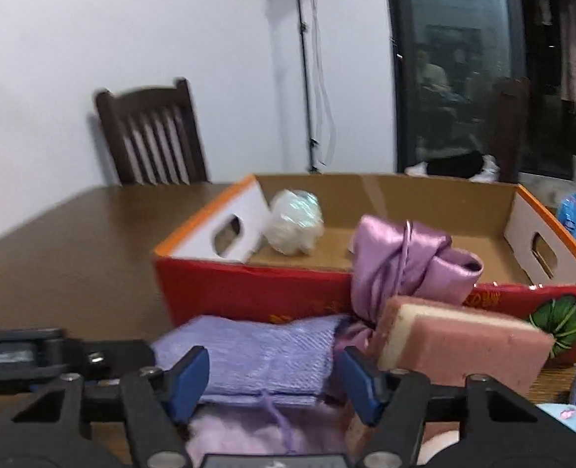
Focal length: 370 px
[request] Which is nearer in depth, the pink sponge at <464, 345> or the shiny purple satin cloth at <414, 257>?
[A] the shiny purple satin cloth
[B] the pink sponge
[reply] [B]
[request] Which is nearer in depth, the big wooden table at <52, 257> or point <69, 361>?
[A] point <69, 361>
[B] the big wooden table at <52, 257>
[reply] [A]
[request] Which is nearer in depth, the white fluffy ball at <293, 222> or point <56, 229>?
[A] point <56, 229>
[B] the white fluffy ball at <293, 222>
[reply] [B]
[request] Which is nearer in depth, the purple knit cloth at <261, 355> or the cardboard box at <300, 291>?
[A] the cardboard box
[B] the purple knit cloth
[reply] [B]
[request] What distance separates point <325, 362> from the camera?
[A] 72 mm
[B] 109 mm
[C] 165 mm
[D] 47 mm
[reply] [C]
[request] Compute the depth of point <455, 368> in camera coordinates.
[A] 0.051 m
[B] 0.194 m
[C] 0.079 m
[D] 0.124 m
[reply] [D]
